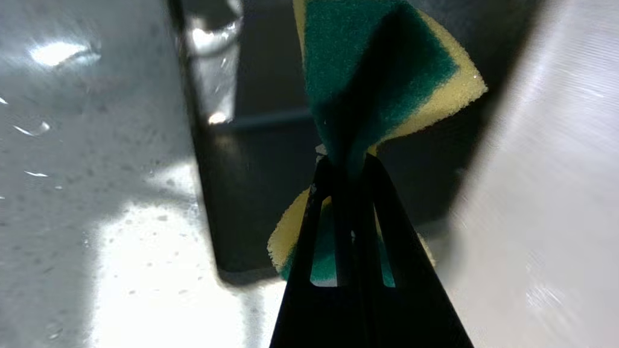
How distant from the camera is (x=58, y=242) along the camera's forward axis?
7.14 inches

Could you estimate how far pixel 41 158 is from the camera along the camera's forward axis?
0.545 feet

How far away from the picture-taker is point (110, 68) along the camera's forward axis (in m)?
0.163

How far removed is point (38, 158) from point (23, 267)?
5.6cm

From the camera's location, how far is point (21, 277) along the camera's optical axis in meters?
0.183

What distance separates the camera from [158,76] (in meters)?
0.167

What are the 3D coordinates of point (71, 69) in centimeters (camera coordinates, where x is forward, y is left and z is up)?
(15.9, 9.6, 4.2)

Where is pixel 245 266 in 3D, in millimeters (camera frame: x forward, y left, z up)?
(239, 39, -56)

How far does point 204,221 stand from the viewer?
0.669 feet

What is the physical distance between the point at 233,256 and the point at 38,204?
106 mm

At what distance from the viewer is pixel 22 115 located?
158 millimetres

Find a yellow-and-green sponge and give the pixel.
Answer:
(374, 74)

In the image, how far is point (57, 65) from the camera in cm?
15.7
